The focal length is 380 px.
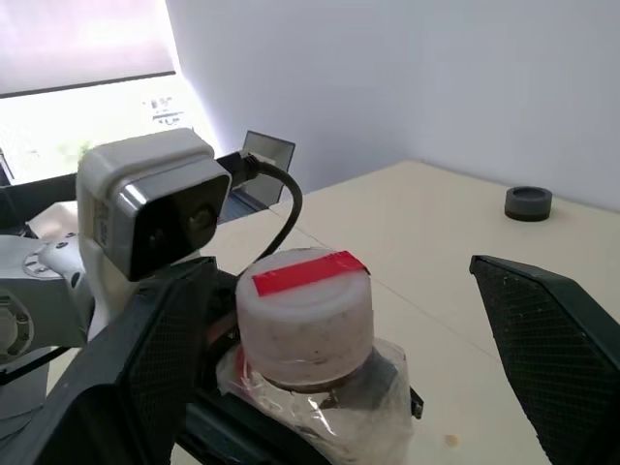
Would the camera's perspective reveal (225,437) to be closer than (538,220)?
Yes

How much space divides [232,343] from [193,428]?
1.37 inches

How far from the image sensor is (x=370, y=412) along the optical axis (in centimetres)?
10.4

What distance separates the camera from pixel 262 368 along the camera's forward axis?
10.2cm

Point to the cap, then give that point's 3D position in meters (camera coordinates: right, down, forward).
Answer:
(305,308), at (0.001, 0.018, 0.093)

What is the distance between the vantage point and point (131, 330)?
6.6 centimetres

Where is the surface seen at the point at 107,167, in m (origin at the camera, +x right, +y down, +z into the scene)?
(-0.058, -0.020, 0.112)

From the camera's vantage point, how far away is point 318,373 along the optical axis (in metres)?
0.098

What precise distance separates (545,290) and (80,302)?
19.1 cm

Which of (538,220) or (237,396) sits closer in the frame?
(237,396)

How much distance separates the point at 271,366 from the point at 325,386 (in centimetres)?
1.5

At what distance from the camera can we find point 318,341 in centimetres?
9.4

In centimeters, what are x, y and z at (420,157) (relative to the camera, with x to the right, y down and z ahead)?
(25.0, -16.3, 80.3)

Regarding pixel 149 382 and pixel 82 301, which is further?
pixel 82 301

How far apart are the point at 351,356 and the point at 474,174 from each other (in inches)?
27.74

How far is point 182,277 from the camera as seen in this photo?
0.083 meters

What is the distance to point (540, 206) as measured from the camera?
529 millimetres

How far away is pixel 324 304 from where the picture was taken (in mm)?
94
